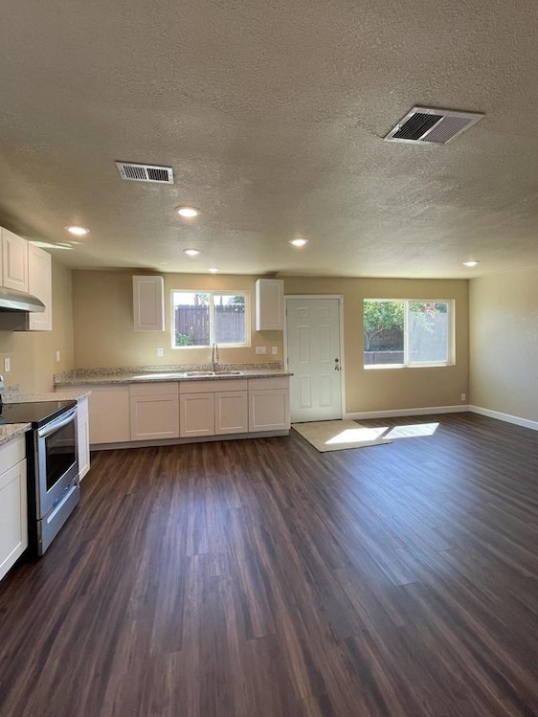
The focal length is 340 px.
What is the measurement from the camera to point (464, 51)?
1108 millimetres

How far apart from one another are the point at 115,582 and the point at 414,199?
3224 millimetres

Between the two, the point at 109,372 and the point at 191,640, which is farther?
the point at 109,372

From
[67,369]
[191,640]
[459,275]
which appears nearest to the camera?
[191,640]

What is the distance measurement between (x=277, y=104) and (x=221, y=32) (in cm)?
38

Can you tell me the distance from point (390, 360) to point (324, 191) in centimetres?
458

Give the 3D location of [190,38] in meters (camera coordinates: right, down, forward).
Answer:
(-0.26, -1.04, 1.05)

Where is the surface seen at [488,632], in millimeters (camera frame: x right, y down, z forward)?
(1097, 1361, 1769)

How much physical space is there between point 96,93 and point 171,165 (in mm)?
595

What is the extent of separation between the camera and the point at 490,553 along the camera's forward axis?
236 centimetres

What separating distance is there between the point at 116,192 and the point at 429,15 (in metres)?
1.97

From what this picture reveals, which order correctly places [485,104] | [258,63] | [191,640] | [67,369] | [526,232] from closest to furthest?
1. [258,63]
2. [485,104]
3. [191,640]
4. [526,232]
5. [67,369]

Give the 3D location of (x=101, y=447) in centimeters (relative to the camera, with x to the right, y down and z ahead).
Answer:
(-221, 116, 453)

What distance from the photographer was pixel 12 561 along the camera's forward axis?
218 cm

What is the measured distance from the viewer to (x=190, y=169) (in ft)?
6.31

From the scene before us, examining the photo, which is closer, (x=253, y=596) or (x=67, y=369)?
(x=253, y=596)

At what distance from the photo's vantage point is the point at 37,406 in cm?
291

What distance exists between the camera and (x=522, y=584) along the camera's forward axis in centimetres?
208

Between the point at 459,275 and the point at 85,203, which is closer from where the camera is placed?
the point at 85,203

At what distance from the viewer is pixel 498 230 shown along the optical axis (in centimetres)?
320

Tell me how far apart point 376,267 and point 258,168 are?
3.53 meters

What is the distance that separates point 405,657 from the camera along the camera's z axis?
1634 mm

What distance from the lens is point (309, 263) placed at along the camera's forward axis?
4.62m
